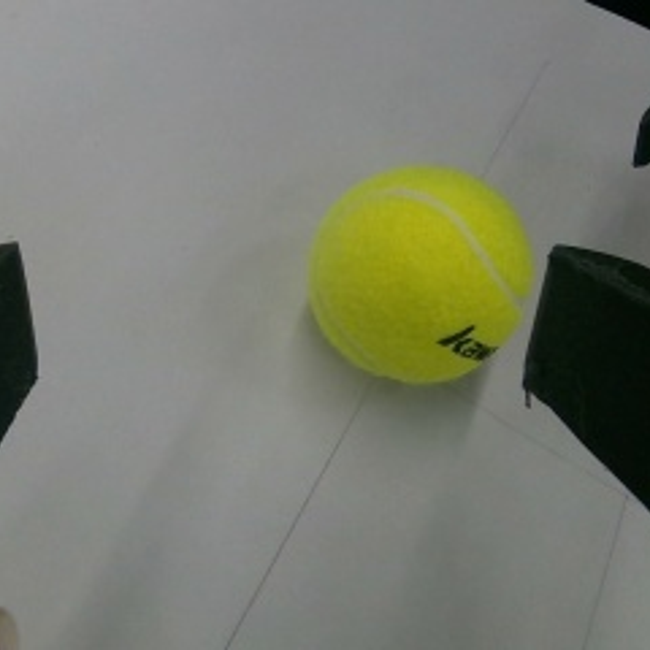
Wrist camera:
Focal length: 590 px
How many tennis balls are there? Just one
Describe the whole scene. A bright yellow-green tennis ball with a pale seam and black lettering rests on a light grey surface marked with thin lines. Dark gripper fingers show at the left and right edges, with the ball between them and nearer the right one. Soft shadows fall across the surface.
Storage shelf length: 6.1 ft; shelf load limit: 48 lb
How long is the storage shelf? 6.1 ft
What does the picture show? It shows a yellow-green tennis ball on a pale grey surface, seen between the dark fingers of a gripper.
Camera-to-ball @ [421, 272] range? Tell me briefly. Measured from the camera, the ball @ [421, 272] is 153 mm away.
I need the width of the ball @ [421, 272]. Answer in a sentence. A grasp on the ball @ [421, 272] requires a jaw opening of about 62 mm.
